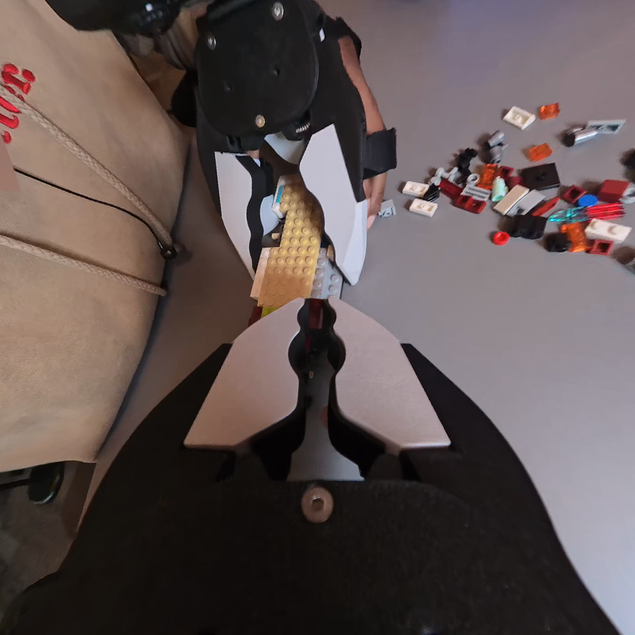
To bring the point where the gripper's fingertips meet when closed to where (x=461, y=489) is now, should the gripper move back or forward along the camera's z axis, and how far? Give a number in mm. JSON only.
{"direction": "back", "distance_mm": 89}

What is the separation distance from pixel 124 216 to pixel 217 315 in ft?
0.363

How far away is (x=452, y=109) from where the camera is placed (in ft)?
0.654

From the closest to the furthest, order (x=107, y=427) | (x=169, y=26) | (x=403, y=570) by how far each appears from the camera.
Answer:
(x=403, y=570) → (x=169, y=26) → (x=107, y=427)

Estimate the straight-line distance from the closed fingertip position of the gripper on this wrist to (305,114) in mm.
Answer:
102

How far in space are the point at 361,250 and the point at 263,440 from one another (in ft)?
0.438

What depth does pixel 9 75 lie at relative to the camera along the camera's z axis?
171mm

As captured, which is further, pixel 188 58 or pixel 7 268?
pixel 188 58

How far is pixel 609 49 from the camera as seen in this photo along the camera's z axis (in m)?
0.169

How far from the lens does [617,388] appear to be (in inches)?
4.94

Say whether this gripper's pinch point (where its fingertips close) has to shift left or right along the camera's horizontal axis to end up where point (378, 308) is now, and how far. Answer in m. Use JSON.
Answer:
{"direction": "right", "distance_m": 0.041}

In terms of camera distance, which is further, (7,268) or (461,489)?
(7,268)

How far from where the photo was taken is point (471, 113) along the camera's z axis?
19.3 centimetres

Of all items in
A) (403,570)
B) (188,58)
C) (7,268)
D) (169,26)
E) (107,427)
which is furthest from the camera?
(188,58)

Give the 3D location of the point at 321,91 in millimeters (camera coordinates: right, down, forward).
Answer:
(2, -112, 132)

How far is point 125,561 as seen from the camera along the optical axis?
43 millimetres

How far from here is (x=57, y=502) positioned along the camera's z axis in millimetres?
1288

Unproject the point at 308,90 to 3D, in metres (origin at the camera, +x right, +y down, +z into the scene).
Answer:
(-0.004, -0.111, 0.130)

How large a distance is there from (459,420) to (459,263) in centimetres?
12.7

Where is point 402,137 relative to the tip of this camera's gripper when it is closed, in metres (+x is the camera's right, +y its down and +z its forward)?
(0.067, -0.134, 0.066)

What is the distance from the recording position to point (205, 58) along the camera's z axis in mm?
141

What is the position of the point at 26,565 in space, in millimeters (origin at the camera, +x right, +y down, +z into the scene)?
(-1374, 1170, 1259)

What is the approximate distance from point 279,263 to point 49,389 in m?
0.189

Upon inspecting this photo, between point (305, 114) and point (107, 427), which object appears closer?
point (305, 114)

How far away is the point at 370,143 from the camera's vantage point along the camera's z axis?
0.150 metres

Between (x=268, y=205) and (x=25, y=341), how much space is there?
19.1cm

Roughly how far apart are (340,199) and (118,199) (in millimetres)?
189
